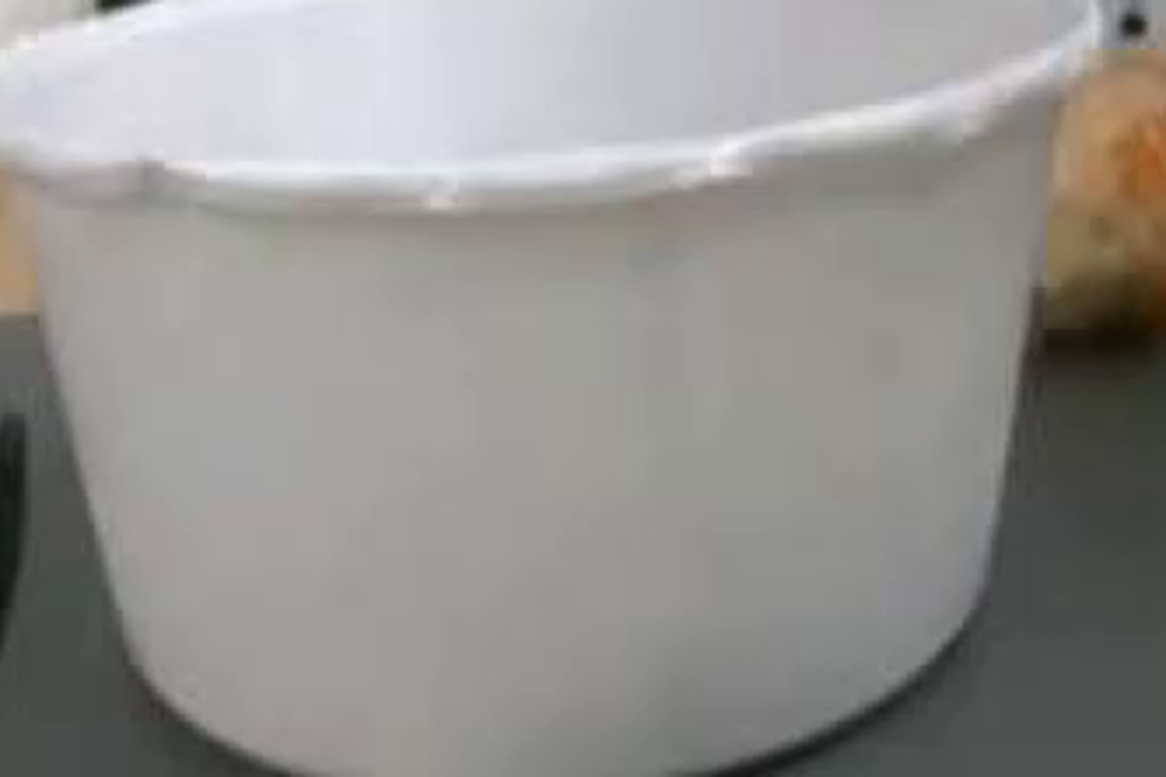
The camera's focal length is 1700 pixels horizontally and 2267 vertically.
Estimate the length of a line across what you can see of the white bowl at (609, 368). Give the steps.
True span ≈ 17.9 cm
Edge pixels: (67, 412), (1026, 335)
Apparent span = √((1026 − 67)² + (412 − 335)²) = 962 px
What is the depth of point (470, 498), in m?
0.274
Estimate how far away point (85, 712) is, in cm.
35.4
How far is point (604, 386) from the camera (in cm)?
26.8
